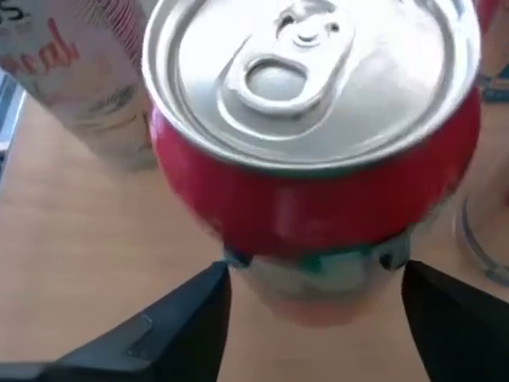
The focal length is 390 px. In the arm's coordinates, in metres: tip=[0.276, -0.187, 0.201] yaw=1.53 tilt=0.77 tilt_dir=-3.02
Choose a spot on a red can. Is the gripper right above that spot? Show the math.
Red can: at (316, 144)
Where the gripper would land: (327, 284)
Error right in the picture ≈ 0.003 m
Error up in the picture ≈ 0.007 m
Picture right, in the arm's axes = (cos(yaw), sin(yaw)) = (cos(1.53), sin(1.53)) = (0.041, 0.999)
Picture up, in the arm's axes = (-sin(yaw), cos(yaw)) = (-0.999, 0.041)
Move = error right × picture right + error up × picture up = 0.003 × (0.041, 0.999) + 0.007 × (-0.999, 0.041) = (-0.007, 0.003) m
New position = tip + move = (0.276, -0.187) + (-0.007, 0.003) = (0.269, -0.184) m
Distance to move = √((-0.007)² + 0.003²) = 0.008 m
Lined up (within 0.02 m)? 0.008 < 0.02, so yes
